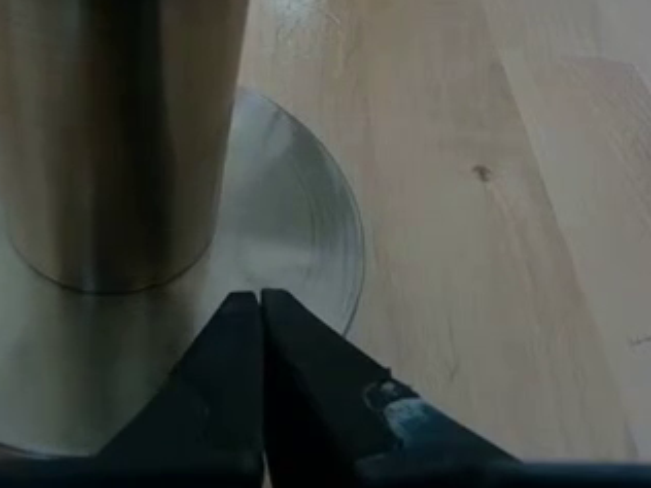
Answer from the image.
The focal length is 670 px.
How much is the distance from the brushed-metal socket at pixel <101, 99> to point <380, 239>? It's about 85 millimetres.
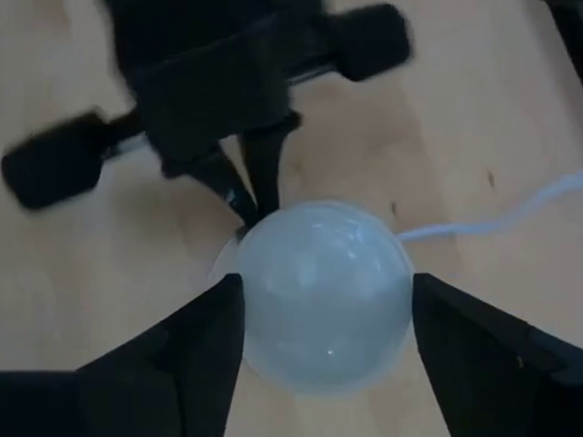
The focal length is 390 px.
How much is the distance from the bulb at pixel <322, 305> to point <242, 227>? It's about 145 millimetres.
